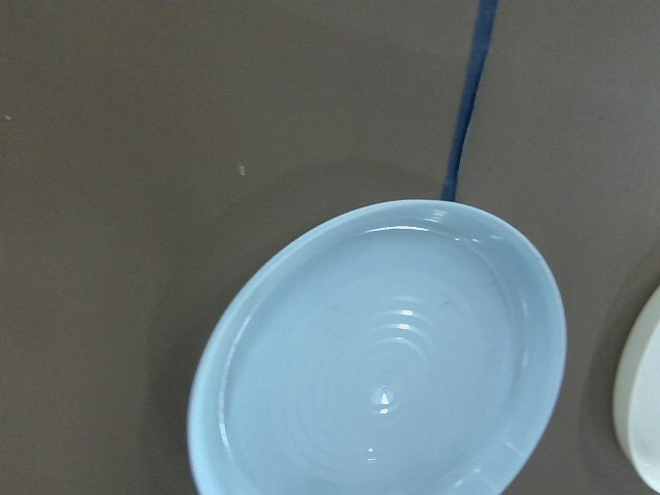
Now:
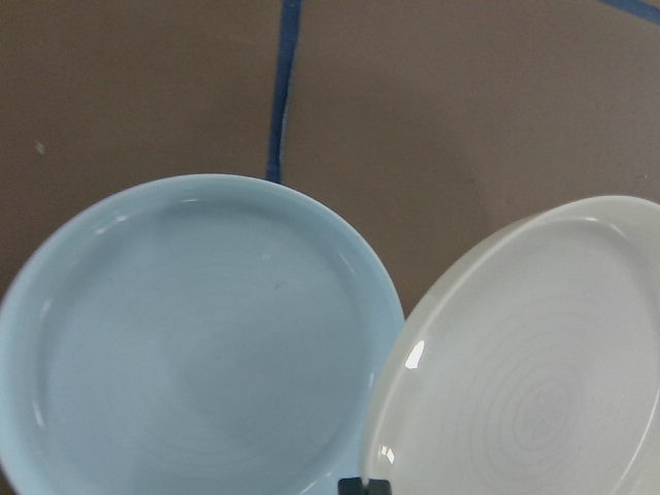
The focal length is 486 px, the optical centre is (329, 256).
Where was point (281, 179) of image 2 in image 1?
[456, 194]
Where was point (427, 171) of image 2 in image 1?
[590, 183]
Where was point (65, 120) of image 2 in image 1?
[266, 140]
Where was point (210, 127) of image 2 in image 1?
[399, 143]
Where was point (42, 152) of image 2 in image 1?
[244, 173]
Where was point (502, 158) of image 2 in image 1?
[659, 168]
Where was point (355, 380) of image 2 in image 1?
[508, 389]
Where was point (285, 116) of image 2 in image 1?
[468, 130]
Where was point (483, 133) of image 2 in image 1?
[645, 143]
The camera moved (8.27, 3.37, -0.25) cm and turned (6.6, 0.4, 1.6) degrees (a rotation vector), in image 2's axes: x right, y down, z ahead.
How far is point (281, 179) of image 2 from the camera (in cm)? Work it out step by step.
Same point in image 1: (456, 194)
Lens distortion: small
Without the rotation = (456, 194) rotated by (-6.6, -0.4, -1.6) degrees = (450, 247)
Disparity in x = 450 - 281 = 169 px
Pixels from centre = 450 - 329 = 121 px
Depth = (focal length * move right - pixels from centre * move ahead) / disparity = (486 * 8.27 - 121 * (-0.25)) / 169 = (4019.22 - (-30.25)) / 169 = 4049.47 / 169 = 24.0 cm
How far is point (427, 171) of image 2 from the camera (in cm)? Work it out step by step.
Same point in image 1: (590, 183)
Lens distortion: small
Without the rotation = (590, 183) rotated by (-6.6, -0.4, -1.6) degrees = (581, 233)
Disparity in x = 581 - 427 = 154 px
Pixels from centre = 581 - 329 = 252 px
Depth = (focal length * move right - pixels from centre * move ahead) / disparity = (486 * 8.27 - 252 * (-0.25)) / 154 = (4019.22 - (-63)) / 154 = 4082.22 / 154 = 26.5 cm
